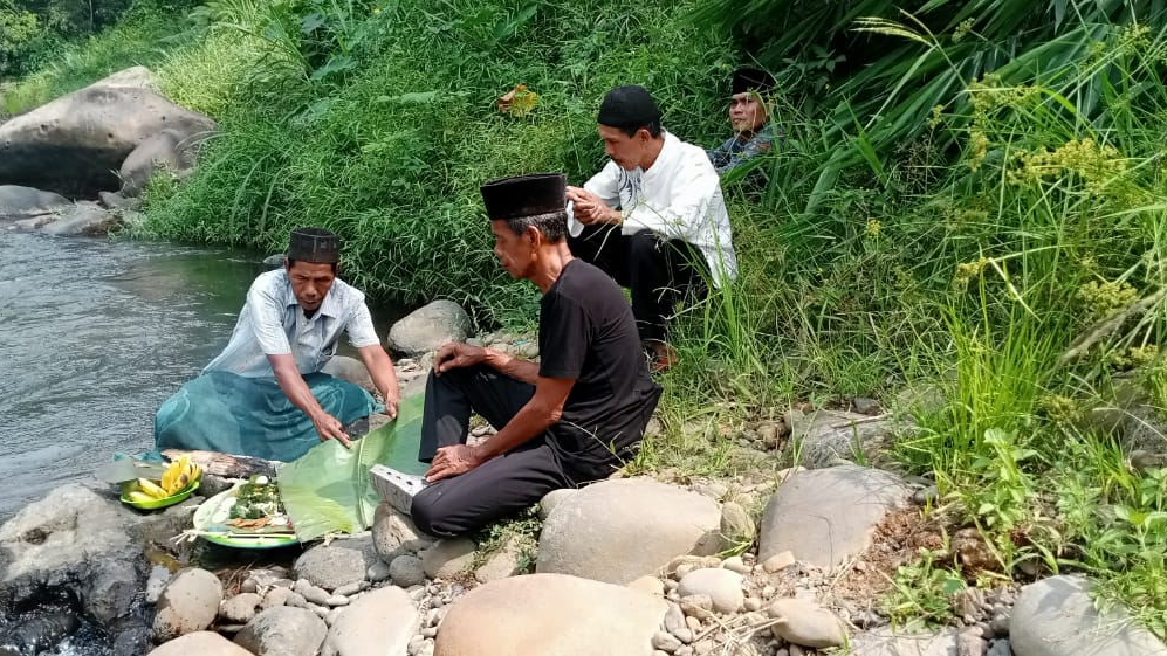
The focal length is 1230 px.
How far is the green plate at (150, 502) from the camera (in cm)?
503.9
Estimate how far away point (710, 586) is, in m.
3.354
